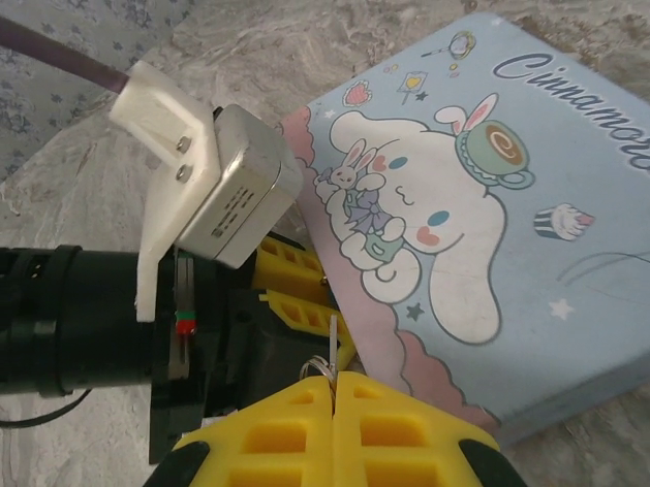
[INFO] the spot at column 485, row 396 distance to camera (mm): 110
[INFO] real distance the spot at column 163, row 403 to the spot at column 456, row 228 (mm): 117
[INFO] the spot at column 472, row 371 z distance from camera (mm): 114
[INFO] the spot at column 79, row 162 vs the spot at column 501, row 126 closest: spot at column 501, row 126
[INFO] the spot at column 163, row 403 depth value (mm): 137
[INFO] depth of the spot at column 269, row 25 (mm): 465
